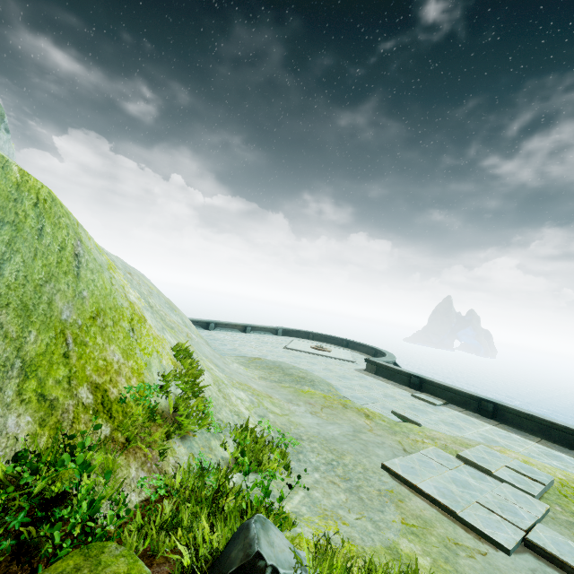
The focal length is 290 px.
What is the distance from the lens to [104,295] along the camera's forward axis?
5.02 metres

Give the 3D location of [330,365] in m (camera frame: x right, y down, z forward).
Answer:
(2.96, 5.35, 19.56)

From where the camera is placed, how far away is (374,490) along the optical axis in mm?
5594

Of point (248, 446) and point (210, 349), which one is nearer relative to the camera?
point (248, 446)

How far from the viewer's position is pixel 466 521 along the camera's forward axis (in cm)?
503

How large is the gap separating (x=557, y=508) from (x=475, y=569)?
11.8 ft

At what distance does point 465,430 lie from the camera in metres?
11.7

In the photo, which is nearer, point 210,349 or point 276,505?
point 276,505

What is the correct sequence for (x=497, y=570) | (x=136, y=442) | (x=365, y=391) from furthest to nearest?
(x=365, y=391)
(x=497, y=570)
(x=136, y=442)

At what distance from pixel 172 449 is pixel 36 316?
9.15ft

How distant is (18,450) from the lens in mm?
3182

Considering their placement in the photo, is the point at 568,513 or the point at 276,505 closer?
the point at 276,505

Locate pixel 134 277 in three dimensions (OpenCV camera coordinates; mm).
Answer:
(-7876, -485, 14781)

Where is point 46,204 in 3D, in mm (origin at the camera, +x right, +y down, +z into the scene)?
(-3812, -1299, 4543)

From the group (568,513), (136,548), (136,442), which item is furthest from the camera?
(568,513)

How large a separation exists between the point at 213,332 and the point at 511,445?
66.9ft

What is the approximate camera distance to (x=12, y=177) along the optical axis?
4281 mm

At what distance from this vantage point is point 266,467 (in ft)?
17.6

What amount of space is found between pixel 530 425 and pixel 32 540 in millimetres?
16908

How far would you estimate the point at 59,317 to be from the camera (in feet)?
13.7

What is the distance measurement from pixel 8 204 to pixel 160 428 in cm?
402

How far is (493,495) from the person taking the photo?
5.93 meters

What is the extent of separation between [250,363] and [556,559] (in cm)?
1185
